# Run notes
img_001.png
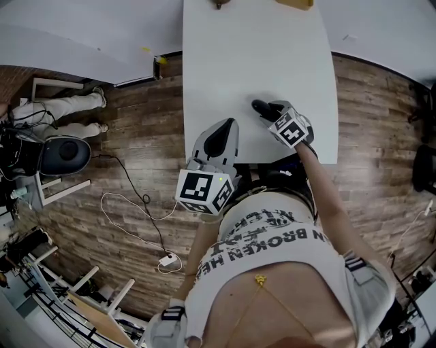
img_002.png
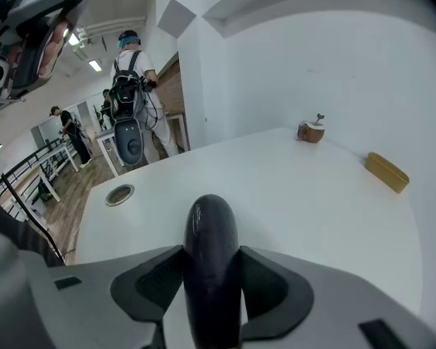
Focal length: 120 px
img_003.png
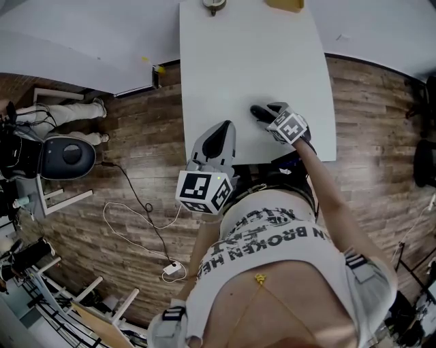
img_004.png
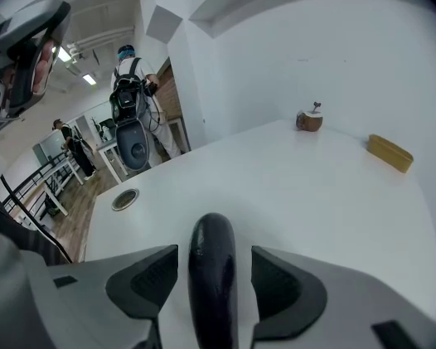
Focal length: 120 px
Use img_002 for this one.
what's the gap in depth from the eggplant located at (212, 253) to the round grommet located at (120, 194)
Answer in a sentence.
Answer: The front-to-back separation from the eggplant located at (212, 253) back to the round grommet located at (120, 194) is 5.5 inches.
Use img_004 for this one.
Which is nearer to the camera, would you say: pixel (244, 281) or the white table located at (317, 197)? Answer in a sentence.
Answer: Between pixel (244, 281) and the white table located at (317, 197), the lens is nearest to pixel (244, 281).
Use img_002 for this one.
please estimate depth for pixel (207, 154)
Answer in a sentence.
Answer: The estimated depth of pixel (207, 154) from the camera is 14.3 inches.
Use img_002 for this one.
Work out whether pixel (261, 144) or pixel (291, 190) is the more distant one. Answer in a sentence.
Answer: Of pixel (261, 144) and pixel (291, 190), the one sitting further away is pixel (261, 144).
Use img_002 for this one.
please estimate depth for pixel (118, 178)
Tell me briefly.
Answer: The depth at pixel (118, 178) is 11.0 inches.
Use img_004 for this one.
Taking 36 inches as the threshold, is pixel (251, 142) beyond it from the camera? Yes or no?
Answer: No
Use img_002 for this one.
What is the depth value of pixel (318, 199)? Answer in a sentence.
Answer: The distance from the camera to pixel (318, 199) comes out to 7.9 inches.
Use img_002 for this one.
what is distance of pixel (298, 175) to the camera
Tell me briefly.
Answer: The photo places pixel (298, 175) at a depth of 10.4 inches.
